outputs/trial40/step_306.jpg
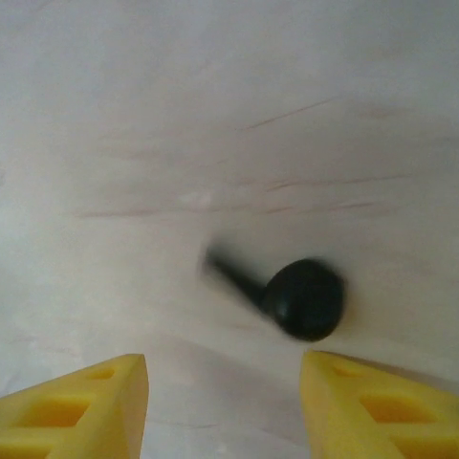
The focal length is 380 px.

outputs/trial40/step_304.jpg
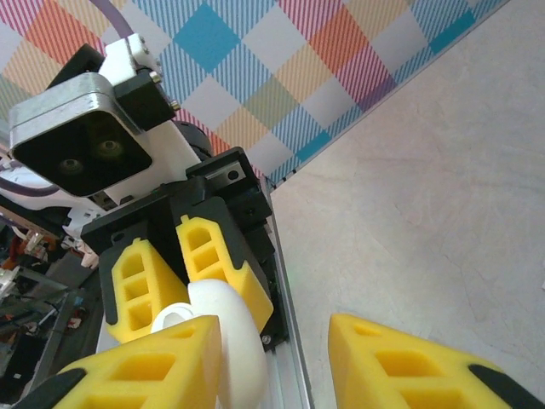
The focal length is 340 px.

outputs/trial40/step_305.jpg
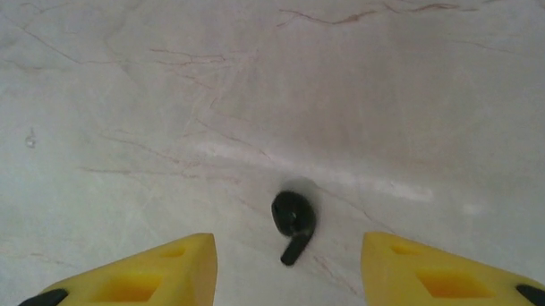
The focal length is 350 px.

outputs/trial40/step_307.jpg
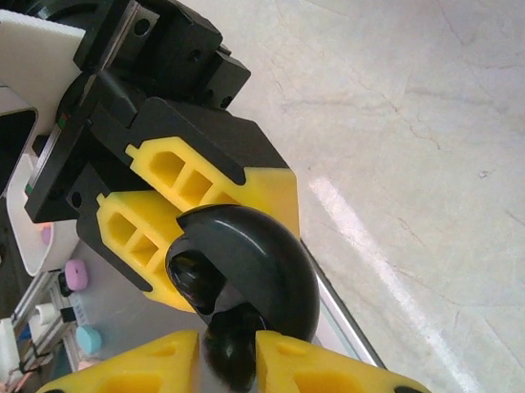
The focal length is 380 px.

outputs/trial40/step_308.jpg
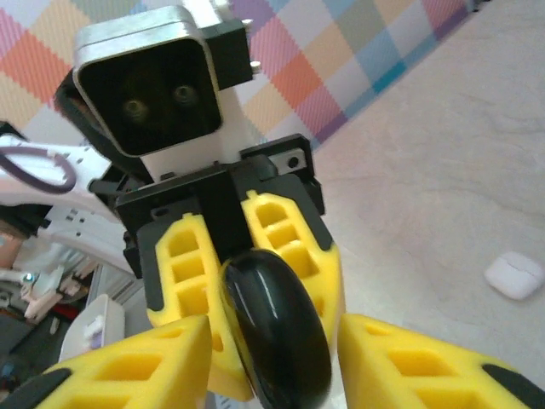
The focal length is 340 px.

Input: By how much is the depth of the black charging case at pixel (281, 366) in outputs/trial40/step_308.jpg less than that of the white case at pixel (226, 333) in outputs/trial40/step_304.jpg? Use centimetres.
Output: 2.0cm
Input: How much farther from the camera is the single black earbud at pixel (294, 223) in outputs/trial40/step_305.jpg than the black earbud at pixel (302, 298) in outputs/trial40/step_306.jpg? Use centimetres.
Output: 4.5cm
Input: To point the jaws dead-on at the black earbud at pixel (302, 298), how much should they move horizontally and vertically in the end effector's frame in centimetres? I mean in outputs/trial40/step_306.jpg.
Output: Right: 1.7cm / up: 2.5cm
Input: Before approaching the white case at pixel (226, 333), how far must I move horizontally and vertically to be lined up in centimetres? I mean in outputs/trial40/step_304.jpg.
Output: Left: 1.4cm / down: 0.5cm
